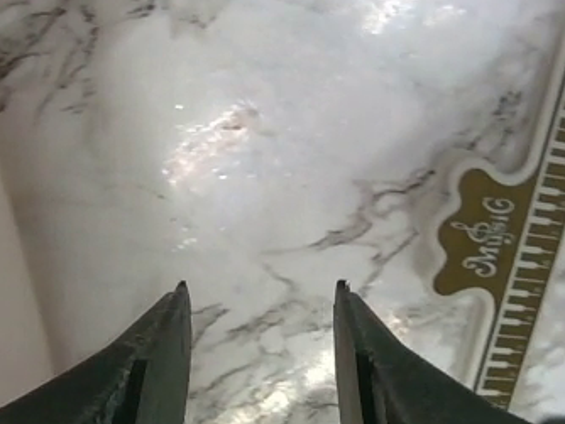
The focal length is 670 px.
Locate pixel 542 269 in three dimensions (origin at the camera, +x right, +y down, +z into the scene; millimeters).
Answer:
(82, 18, 209)

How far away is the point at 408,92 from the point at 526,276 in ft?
0.228

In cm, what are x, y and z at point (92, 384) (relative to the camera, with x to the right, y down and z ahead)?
(-2.7, 2.5, 9.4)

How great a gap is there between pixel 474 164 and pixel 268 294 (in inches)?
3.35

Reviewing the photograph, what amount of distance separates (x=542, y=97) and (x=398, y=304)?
8.2cm

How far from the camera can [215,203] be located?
9.11 inches

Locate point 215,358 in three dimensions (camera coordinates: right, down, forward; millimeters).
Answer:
(-25, 54, 244)

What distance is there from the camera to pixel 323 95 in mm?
217

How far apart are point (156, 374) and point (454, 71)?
0.143m

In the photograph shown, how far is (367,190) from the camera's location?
221mm

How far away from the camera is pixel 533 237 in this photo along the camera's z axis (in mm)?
205

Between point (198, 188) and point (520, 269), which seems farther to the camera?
point (198, 188)

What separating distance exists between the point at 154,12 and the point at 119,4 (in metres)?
0.013

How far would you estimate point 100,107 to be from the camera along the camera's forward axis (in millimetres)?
231

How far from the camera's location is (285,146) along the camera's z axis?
223 millimetres

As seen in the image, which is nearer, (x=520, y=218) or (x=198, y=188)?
(x=520, y=218)

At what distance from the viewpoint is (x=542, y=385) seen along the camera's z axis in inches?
8.82

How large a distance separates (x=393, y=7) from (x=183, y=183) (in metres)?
0.091

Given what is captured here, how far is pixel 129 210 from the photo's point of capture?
0.238 metres

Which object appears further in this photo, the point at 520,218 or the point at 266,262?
the point at 266,262

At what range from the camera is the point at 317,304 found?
0.763 feet
